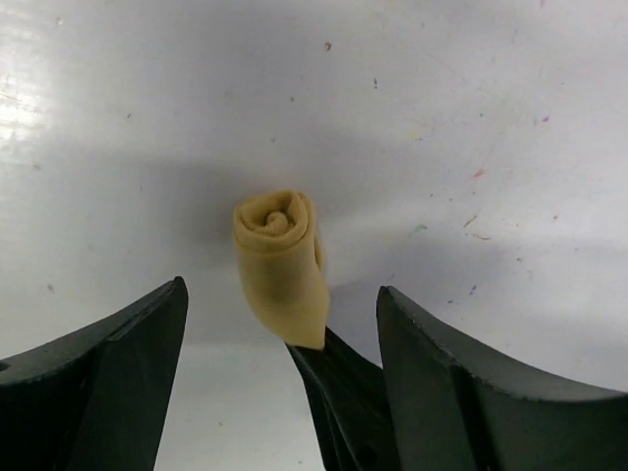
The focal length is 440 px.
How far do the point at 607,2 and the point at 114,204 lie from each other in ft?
0.747

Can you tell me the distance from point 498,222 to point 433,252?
41 millimetres

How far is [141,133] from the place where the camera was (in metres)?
0.154

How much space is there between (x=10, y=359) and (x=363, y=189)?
15.1cm

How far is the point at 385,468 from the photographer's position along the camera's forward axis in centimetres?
15.2

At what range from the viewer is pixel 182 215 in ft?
0.574

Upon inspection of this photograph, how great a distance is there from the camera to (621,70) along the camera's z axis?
220mm

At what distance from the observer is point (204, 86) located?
0.504 feet

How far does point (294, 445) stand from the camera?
0.924ft

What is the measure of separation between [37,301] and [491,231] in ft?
0.738

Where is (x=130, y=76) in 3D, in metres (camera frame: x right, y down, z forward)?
(-0.061, -0.053, 0.144)

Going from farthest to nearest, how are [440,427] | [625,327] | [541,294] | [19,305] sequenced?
[625,327]
[541,294]
[19,305]
[440,427]

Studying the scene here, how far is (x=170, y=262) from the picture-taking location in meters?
0.183

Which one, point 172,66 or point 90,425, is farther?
point 172,66

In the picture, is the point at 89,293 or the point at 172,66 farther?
the point at 89,293

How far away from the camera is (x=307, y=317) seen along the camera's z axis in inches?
7.33

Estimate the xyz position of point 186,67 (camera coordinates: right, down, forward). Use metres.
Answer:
(-0.044, -0.058, 0.149)

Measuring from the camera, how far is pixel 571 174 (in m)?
0.245

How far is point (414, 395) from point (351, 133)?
0.115 m

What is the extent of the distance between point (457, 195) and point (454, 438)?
0.163 metres

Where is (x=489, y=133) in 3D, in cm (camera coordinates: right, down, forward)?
(8.3, -4.9, 21.0)

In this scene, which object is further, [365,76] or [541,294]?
[541,294]

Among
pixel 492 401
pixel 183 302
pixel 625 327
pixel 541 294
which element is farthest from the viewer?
pixel 625 327
